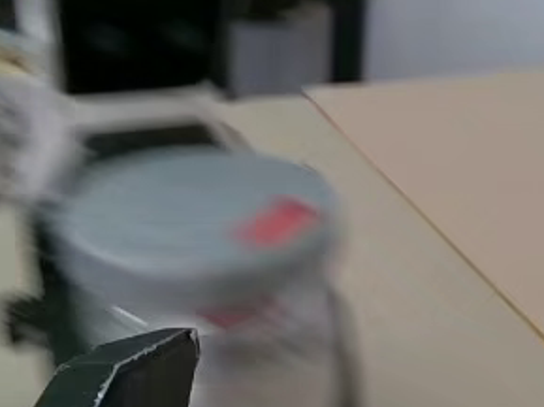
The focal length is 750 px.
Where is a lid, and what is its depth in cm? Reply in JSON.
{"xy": [181, 228], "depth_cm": 13.6}
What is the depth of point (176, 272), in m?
0.12
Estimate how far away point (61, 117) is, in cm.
19.6
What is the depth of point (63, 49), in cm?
17.8
